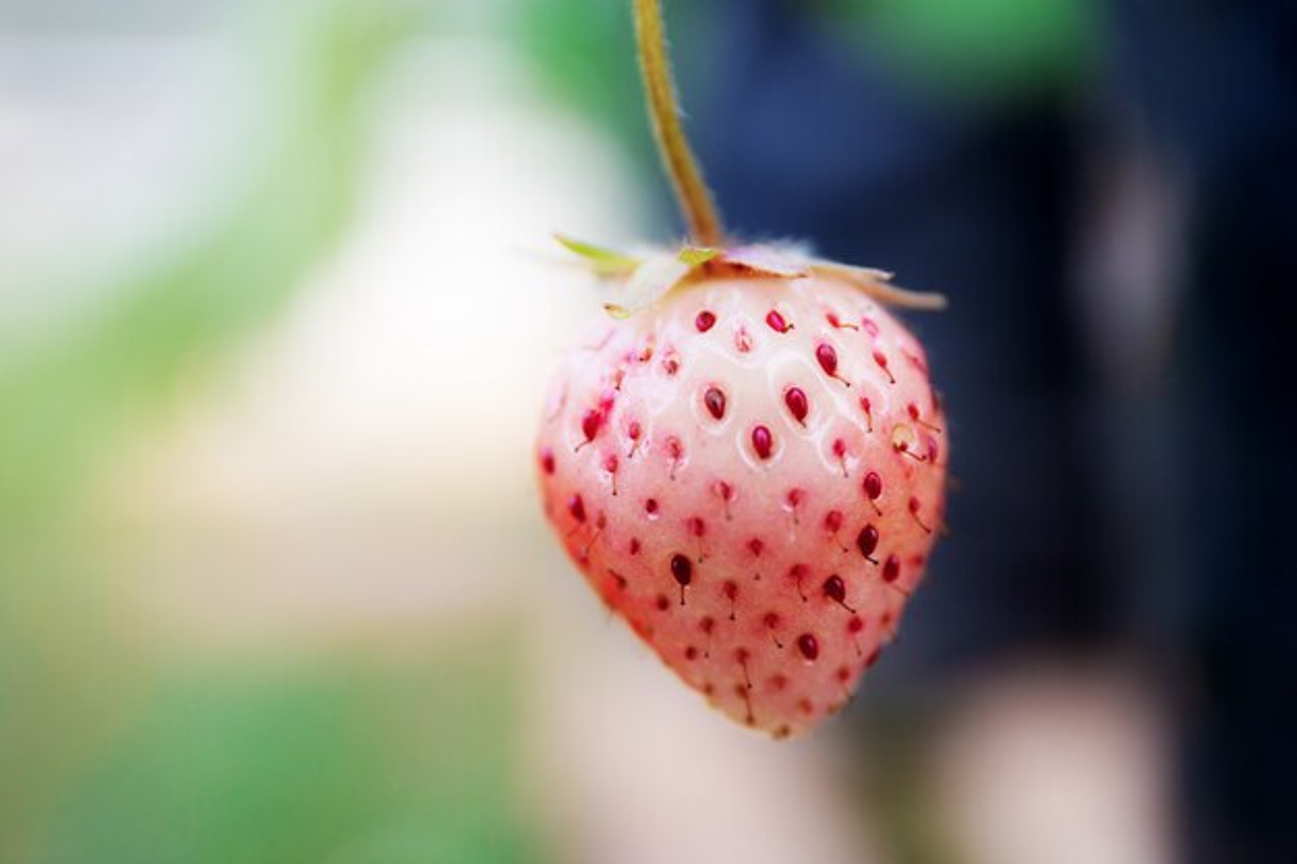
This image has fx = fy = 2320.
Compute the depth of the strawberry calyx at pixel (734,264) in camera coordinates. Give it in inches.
around 4.4 inches

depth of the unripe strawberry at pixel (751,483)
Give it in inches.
around 4.3 inches

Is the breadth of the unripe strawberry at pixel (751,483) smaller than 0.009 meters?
nope

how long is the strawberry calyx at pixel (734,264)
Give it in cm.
around 1.9 centimeters

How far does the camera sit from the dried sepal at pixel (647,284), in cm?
around 11.3 centimeters

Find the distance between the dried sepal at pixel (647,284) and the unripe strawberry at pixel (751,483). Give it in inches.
around 0.5 inches

